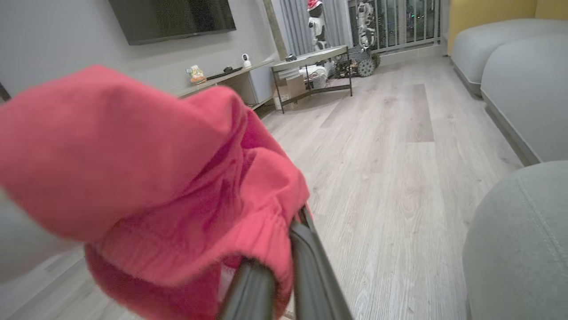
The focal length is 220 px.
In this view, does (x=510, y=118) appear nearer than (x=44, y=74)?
Yes

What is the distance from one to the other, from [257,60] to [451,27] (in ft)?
6.888

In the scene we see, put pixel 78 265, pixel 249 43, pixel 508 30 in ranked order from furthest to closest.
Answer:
1. pixel 249 43
2. pixel 508 30
3. pixel 78 265

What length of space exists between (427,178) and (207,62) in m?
2.096

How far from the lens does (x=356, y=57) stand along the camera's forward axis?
294.6 centimetres

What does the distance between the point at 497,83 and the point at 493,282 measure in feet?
3.892

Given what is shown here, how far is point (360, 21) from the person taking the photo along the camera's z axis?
9.263 feet

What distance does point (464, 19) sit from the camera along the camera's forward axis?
2038 millimetres

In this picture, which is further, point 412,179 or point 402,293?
point 412,179

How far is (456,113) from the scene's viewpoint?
4.416 feet

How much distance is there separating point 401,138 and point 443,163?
0.324 meters

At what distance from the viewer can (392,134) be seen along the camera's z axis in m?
1.326

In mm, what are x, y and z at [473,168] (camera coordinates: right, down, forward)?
(765, 29, 886)

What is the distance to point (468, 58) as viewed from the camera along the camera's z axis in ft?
4.916

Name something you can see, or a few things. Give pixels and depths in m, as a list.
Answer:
- dark wall screen [173,17]: 1.764 m

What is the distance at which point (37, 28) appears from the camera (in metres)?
1.155

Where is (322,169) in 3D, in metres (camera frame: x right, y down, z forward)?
(0.206, 0.045, 1.169)

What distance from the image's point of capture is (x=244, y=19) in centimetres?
257.7
